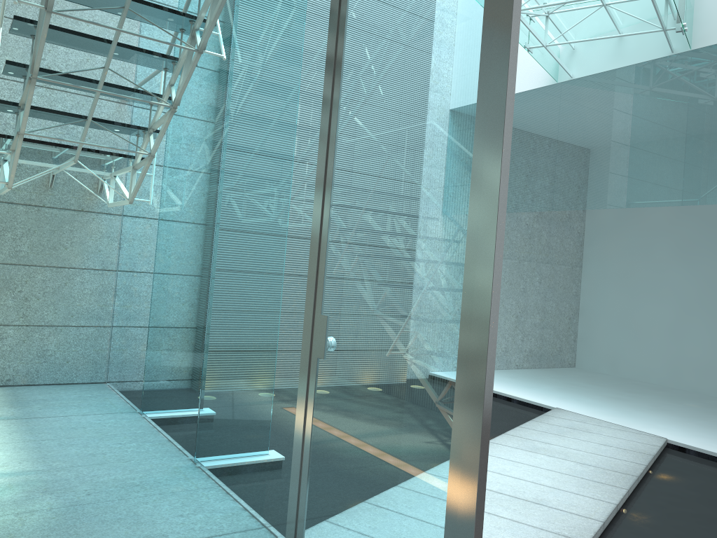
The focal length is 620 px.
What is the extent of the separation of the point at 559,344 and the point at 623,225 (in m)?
1.56

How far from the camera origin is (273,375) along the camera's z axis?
2313 mm

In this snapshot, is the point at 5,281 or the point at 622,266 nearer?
the point at 5,281

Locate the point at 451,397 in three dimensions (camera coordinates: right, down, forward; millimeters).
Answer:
(228, 366, 1514)

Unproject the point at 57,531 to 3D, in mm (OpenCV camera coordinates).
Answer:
(-1016, 959, 2097)

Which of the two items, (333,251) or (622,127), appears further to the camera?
(622,127)

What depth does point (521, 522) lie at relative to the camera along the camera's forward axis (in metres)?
2.50

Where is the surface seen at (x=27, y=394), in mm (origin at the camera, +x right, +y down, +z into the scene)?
(-2110, 934, 3958)

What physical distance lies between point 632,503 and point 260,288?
6.90 feet

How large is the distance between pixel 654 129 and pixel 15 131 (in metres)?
4.08

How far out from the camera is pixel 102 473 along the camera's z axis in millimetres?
2674

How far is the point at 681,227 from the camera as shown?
6539 millimetres

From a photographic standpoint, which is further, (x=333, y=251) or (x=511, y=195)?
(x=511, y=195)

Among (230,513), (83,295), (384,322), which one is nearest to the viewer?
(384,322)

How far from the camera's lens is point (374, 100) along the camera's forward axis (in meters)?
1.90

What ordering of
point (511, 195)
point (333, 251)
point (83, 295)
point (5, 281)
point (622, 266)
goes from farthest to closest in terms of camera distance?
point (622, 266)
point (511, 195)
point (83, 295)
point (5, 281)
point (333, 251)

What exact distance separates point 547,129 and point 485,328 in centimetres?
419

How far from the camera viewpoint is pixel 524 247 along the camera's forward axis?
6.93 metres

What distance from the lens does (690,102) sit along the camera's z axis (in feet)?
13.9

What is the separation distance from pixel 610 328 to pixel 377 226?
20.0 ft

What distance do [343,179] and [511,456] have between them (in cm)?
217

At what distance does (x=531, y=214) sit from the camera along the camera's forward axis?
22.9 ft

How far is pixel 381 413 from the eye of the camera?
1740 millimetres
